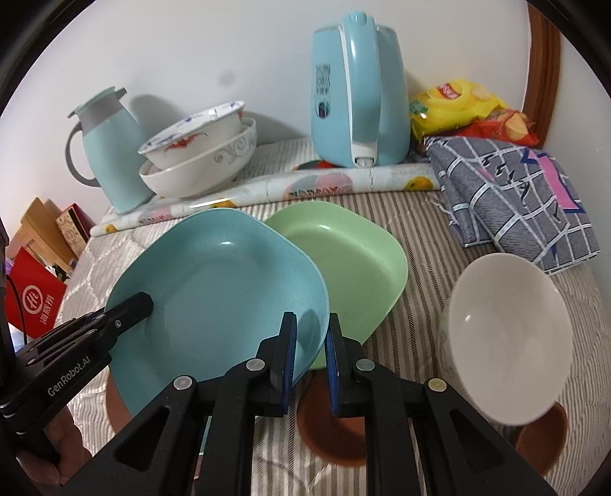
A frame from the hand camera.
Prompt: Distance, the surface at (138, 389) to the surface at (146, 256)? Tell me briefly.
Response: Just about 9.5 centimetres.

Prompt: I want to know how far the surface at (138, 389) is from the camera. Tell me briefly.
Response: Roughly 10.6 centimetres from the viewpoint.

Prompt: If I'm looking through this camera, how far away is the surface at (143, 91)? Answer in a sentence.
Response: I'd estimate 27.9 centimetres.

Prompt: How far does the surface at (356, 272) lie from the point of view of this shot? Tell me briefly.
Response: 21.1 centimetres, roughly.

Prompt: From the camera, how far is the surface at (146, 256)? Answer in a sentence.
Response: I'd estimate 14.1 centimetres.

